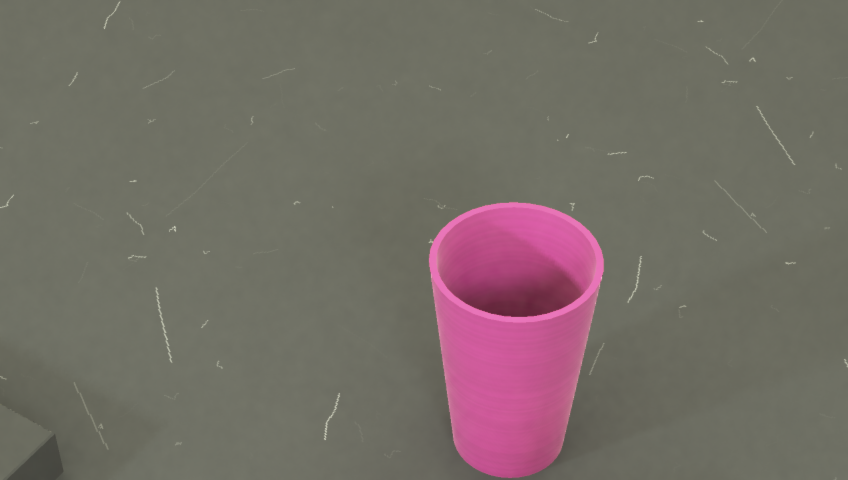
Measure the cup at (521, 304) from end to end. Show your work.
Physical span: about 12.2 cm
Opposite edges: (508, 203), (544, 467)
Span in pixels = sqrt((544 - 508)^2 + (467 - 203)^2) = 266 px
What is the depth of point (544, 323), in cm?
68.1
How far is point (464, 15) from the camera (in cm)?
101.9
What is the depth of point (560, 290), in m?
0.744
